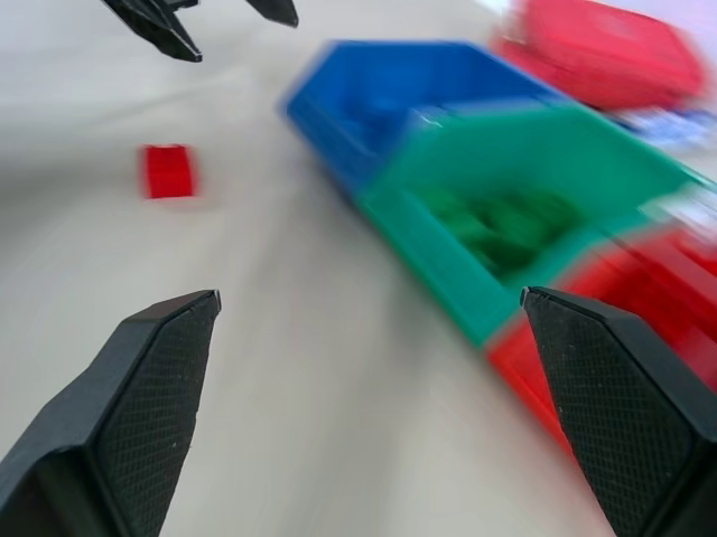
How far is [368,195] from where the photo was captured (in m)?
0.27

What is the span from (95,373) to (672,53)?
67.6 centimetres

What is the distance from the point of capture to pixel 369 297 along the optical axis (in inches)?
10.05

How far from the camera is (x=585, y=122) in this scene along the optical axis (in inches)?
11.93

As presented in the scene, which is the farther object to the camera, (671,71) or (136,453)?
(671,71)

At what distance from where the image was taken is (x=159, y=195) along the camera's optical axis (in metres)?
0.28

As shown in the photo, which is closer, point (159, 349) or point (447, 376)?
point (159, 349)

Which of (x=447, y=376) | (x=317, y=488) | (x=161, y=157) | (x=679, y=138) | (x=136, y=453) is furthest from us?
(x=679, y=138)

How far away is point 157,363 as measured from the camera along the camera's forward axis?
0.226 feet

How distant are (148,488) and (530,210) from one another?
292mm

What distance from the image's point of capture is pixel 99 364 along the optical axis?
0.06 metres

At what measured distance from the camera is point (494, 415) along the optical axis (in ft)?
0.69

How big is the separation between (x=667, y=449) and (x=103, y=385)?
7.7cm

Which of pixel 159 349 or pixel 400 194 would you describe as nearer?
pixel 159 349

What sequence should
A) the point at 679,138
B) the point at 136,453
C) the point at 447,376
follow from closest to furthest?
the point at 136,453 → the point at 447,376 → the point at 679,138

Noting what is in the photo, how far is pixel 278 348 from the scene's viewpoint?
22.3 centimetres

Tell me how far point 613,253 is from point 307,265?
16.1 centimetres

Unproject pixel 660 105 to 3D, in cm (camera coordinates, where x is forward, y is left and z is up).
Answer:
(51.6, -36.3, 19.1)

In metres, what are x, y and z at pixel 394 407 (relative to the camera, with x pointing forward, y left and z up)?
(0.207, -0.020, -0.066)

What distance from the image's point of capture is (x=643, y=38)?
535 mm

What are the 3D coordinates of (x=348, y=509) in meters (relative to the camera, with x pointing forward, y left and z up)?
(0.171, 0.001, -0.094)

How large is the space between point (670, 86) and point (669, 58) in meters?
0.04

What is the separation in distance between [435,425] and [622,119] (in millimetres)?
406
